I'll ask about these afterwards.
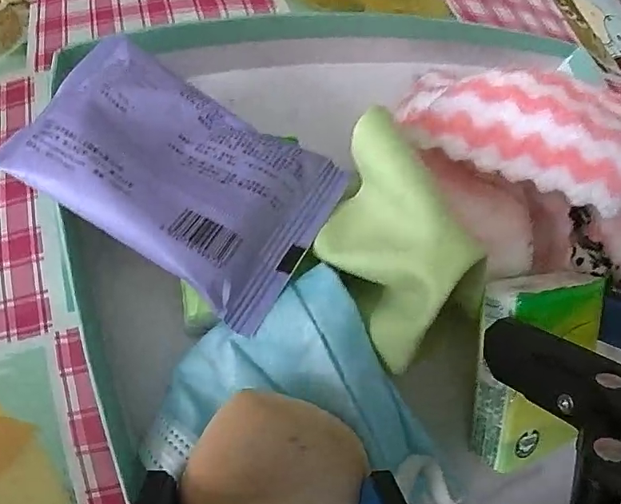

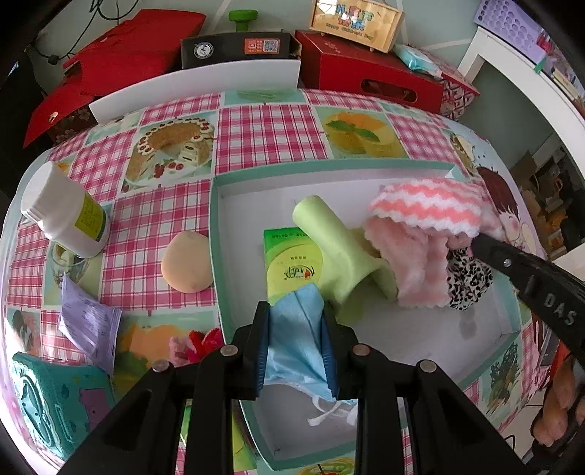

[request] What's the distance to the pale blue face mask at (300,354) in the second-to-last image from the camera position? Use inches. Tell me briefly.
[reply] Roughly 5.0 inches from the viewpoint.
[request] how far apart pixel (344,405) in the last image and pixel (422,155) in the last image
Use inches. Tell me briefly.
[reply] roughly 12.3 inches
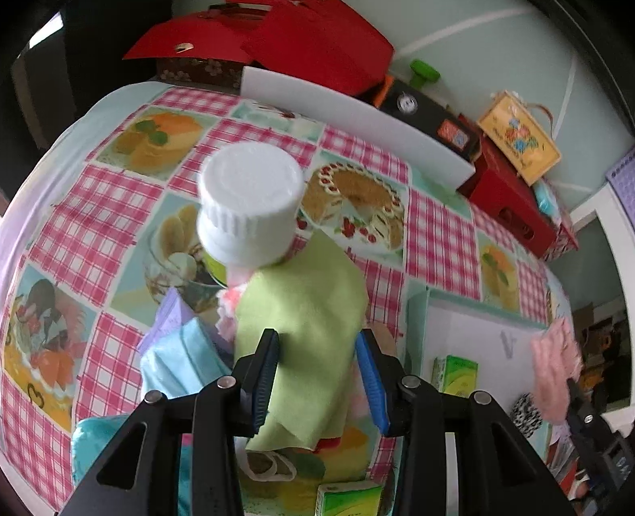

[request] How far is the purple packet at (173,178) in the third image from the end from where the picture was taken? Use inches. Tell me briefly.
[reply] Close to 5.3 inches.
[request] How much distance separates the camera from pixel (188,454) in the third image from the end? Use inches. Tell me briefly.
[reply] 4.7 inches.
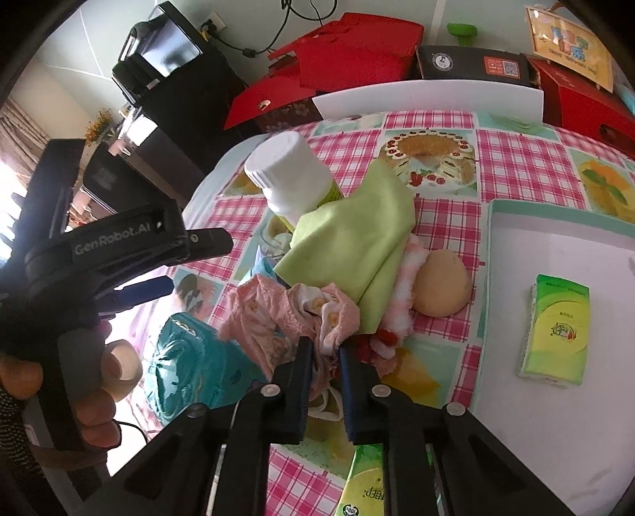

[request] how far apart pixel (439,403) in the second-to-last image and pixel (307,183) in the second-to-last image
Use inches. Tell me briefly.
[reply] Straight line: 8.8 inches.
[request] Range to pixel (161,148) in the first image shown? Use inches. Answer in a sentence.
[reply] Its depth is about 5.5 inches.
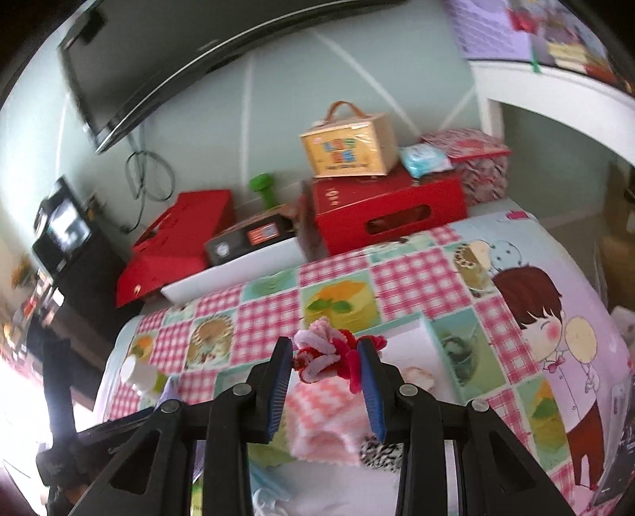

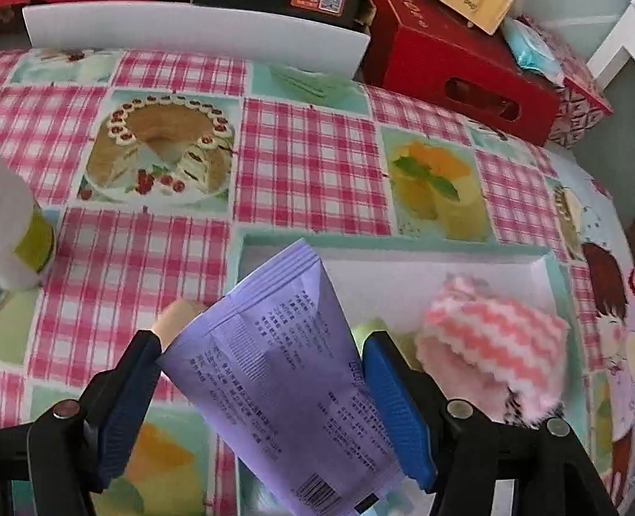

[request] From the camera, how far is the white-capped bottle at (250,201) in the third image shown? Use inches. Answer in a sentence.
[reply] I'd say 3.9 inches.
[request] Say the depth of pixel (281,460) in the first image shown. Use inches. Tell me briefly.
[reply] About 4.2 inches.
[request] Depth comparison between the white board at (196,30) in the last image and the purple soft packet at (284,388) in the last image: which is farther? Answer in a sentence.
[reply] It's the white board.
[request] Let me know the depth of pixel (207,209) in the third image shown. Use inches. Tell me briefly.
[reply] Depth: 3.9 inches.
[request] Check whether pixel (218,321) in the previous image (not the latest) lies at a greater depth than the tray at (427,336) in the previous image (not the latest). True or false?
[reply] true
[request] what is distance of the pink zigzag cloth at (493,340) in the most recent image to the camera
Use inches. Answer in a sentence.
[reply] Its depth is about 7.7 inches.
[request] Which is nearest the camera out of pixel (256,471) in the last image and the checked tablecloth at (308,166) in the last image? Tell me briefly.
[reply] Pixel (256,471) in the last image.
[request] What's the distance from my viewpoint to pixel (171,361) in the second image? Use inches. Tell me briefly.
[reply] Looks like 4.9 inches.
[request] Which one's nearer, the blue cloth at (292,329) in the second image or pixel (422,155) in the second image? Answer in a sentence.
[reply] The nearer one is the blue cloth at (292,329) in the second image.
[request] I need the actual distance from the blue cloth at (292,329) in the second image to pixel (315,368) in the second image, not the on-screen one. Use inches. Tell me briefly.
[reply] Just about 1.0 inches.
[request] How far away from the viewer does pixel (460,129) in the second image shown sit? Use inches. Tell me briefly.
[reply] Around 12.3 inches.
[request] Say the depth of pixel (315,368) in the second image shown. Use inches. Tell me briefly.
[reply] Looks like 4.0 inches.
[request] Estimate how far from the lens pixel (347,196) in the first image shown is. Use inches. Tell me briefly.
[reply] Close to 5.9 inches.
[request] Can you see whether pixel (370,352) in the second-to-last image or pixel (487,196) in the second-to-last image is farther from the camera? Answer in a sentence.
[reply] Pixel (487,196) in the second-to-last image is the farther one.
